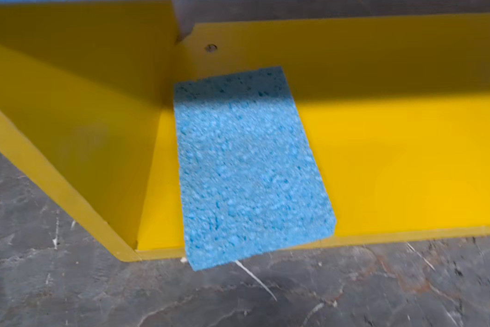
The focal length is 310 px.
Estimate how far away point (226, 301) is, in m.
0.164
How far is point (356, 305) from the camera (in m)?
0.163
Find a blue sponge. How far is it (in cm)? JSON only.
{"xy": [256, 201], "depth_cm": 16.3}
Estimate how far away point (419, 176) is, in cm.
19.1
